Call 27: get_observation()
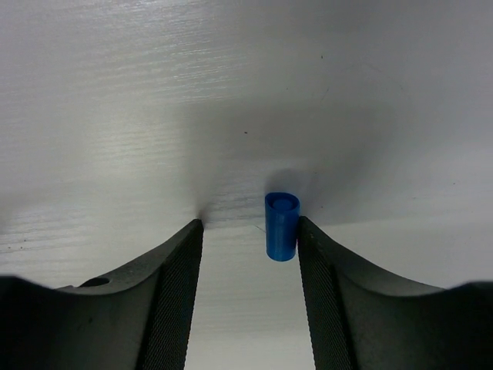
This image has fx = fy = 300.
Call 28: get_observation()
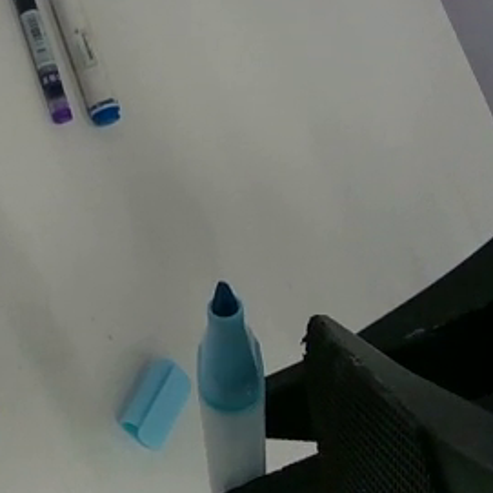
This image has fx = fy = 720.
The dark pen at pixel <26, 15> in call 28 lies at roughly 35.7 cm from the camera.
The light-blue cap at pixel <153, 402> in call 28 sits 33.1 cm from the camera.
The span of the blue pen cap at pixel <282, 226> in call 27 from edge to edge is 1.4 cm.
